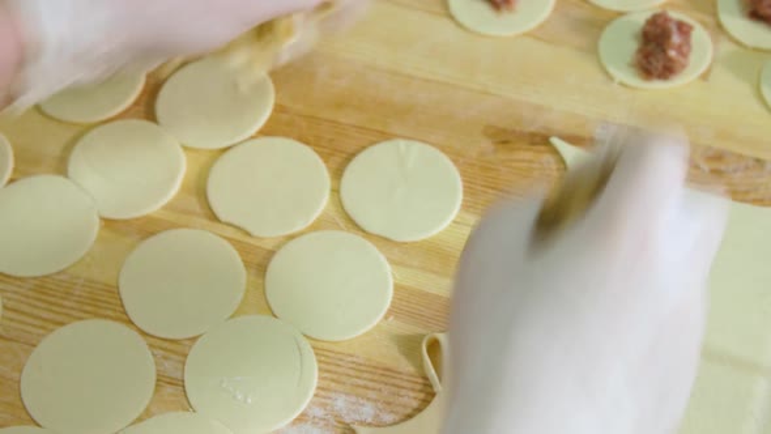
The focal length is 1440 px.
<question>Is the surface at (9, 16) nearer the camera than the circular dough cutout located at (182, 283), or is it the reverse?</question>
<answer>The surface at (9, 16)</answer>
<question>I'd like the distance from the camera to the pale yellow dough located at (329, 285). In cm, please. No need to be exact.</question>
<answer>73 centimeters</answer>
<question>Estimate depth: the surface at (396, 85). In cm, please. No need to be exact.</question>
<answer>80 centimeters</answer>
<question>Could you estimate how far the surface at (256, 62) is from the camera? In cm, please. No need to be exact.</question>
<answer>78 centimeters</answer>
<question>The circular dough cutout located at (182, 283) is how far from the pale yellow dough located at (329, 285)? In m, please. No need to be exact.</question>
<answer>0.07 meters</answer>
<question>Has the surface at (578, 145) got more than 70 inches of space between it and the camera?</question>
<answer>No</answer>
